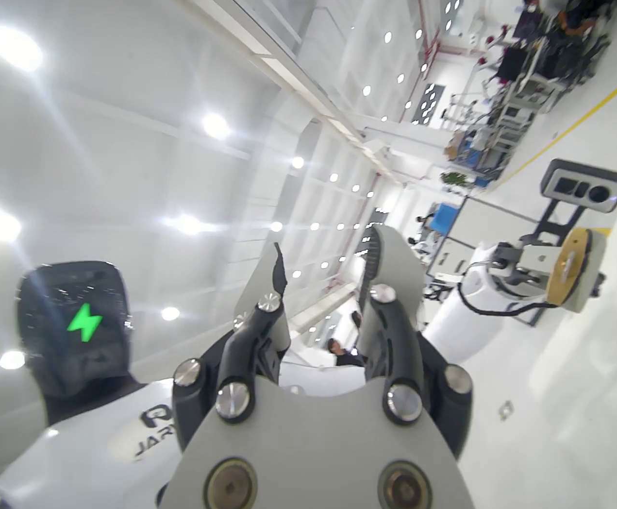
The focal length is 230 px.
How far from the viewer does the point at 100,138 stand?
6.999ft

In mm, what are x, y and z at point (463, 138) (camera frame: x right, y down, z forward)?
(3179, -2376, 4462)

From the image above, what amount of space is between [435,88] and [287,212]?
17.267ft

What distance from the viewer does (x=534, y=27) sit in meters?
2.567

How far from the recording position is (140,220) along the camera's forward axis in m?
2.765

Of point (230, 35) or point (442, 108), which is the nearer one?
point (230, 35)

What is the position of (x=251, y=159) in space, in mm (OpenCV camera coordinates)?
(-882, -1512, 3580)

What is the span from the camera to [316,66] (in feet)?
10.966

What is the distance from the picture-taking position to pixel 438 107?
18.491 feet

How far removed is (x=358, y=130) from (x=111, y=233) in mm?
4778

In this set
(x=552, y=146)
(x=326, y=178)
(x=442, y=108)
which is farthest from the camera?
(x=442, y=108)

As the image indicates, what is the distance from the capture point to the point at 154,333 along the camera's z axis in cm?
359.1

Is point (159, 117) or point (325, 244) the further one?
point (325, 244)

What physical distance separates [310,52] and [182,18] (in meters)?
1.777

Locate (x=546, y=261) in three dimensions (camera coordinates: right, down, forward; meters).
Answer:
(0.186, 0.005, 0.168)

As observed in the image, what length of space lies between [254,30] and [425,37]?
533.5 cm

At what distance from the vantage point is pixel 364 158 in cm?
578.6

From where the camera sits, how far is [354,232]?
7044 mm

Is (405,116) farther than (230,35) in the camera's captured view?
Yes

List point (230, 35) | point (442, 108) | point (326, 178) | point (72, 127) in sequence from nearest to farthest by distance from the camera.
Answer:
point (72, 127) < point (230, 35) < point (326, 178) < point (442, 108)

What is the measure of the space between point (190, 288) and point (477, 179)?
619.0 centimetres

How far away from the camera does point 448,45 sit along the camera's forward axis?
17.669 feet

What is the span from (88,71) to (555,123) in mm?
5652
